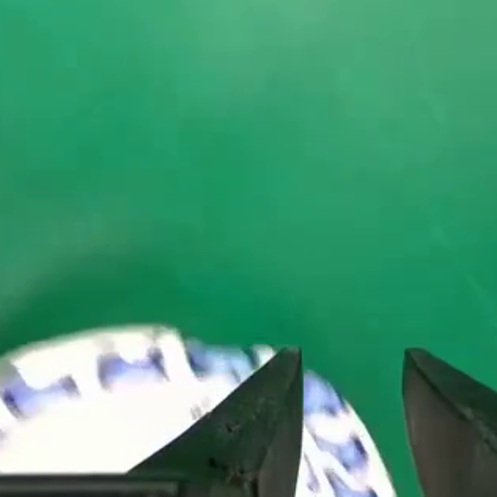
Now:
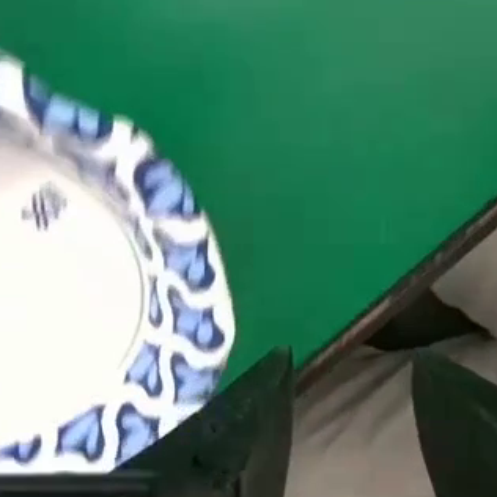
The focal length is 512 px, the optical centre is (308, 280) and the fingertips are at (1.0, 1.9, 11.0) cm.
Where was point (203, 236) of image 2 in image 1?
[353, 428]
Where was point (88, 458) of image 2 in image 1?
out of view
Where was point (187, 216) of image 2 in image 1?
[336, 414]
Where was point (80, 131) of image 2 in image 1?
[236, 373]
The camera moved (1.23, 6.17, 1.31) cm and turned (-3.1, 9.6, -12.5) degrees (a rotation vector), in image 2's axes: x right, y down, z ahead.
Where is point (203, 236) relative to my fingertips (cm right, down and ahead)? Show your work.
Same point in image 1: (353, 428)
Lens distortion: small
Without the rotation = (353, 428) rotated by (3.1, -9.6, 12.5) degrees = (238, 396)
Shift in y = 396 − 236 = 160 px
Pixels from centre = 396 − 280 = 116 px
Depth = (focal length × move down − pixels from centre × move ahead) / shift = (512 × 6.17 − 116 × 1.31) / 160 = (3159.04 − 151.96) / 160 = 3007.08 / 160 = 18.8 cm
Right of the camera = (x − centre x) × depth / focal length = (203 − 308) × 18.8 / 512 = -3.9 cm
Down from the camera = (y − centre y) × depth / focal length = (236 − 280) × 18.8 / 512 = -1.6 cm
Offset = (right, down, depth) − fingertips = (-3.9, -1.6, 18.8) − (1.0, 1.9, 11.0) = (-4.9, -3.5, 7.8) cm
Would closing now pinch that exact spot? no
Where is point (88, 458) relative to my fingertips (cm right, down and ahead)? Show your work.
Same point in image 1: out of view, so can't triangulate
Depth by eye ≈ 22.5 cm
Right of the camera = (x − centre x) × depth / focal length = (88 − 308) × 22.5 / 512 = -9.7 cm
Down from the camera = (y − centre y) × depth / focal length = (458 − 280) × 22.5 / 512 = 7.8 cm
Offset = (right, down, depth) − fingertips = (-9.7, 7.8, 22.5) − (1.0, 1.9, 11.0) = (-10.7, 5.9, 11.5) cm
Would closing now pinch that exact spot? no
